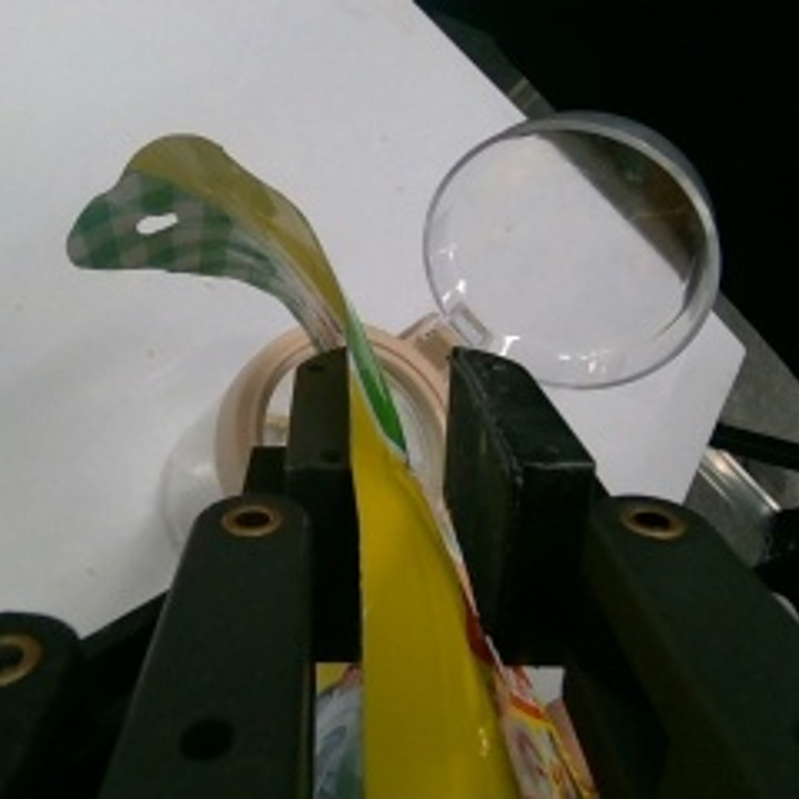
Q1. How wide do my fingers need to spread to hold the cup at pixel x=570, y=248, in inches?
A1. About 3.0 inches across.

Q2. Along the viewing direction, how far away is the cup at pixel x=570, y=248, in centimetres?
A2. Looks like 20.3 centimetres.

